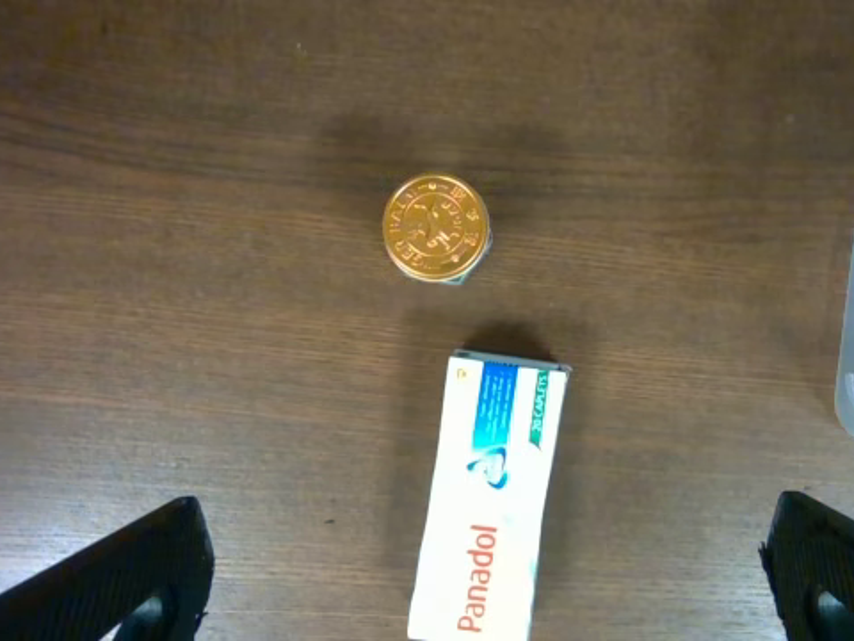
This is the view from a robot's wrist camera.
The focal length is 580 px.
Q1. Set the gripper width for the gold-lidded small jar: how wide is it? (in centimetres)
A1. Best guess: 4.0 cm.

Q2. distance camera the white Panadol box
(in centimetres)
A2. I'd estimate 23.1 cm.

